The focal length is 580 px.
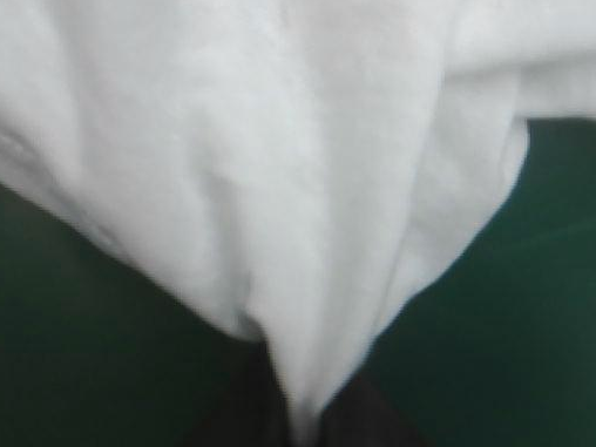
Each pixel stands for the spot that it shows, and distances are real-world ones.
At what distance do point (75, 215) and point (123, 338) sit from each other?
0.028 meters

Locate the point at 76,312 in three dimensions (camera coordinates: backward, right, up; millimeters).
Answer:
(-120, -45, -18)

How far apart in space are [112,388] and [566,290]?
94mm

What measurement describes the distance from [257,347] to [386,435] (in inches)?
1.30

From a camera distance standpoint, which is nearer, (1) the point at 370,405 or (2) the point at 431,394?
(1) the point at 370,405

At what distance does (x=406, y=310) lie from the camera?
11.4 centimetres

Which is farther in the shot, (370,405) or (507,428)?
(507,428)

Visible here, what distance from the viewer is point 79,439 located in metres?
0.130

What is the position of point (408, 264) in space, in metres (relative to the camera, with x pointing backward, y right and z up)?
(-0.116, 0.022, -0.008)

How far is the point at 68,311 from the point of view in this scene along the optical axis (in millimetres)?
120

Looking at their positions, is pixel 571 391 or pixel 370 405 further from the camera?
pixel 571 391

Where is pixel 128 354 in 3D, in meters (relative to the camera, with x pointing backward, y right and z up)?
(-0.122, -0.035, -0.027)

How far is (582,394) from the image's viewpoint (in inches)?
4.57

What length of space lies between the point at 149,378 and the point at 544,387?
81mm

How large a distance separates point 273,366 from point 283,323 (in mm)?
14

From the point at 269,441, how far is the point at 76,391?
6.7 cm

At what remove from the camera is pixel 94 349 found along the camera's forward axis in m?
0.123

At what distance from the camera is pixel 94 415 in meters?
0.128

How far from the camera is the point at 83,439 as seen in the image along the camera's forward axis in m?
0.130

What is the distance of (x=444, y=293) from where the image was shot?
11.3 cm

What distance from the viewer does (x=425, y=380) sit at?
0.385 ft
